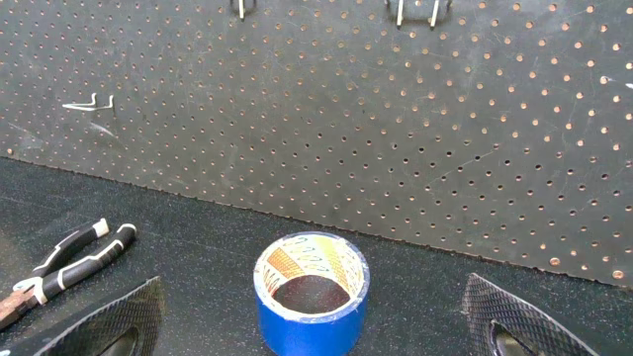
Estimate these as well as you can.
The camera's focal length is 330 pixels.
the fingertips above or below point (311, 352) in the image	above
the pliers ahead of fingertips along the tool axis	12.7 cm
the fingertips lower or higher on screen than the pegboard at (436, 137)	lower
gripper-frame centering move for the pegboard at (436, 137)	right: 11.3 cm and down: 3.8 cm
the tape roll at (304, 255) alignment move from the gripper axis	left: 1.2 cm and down: 11.2 cm
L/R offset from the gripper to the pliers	left: 22.8 cm
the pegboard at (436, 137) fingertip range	25.4 cm
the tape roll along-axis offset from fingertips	13.8 cm
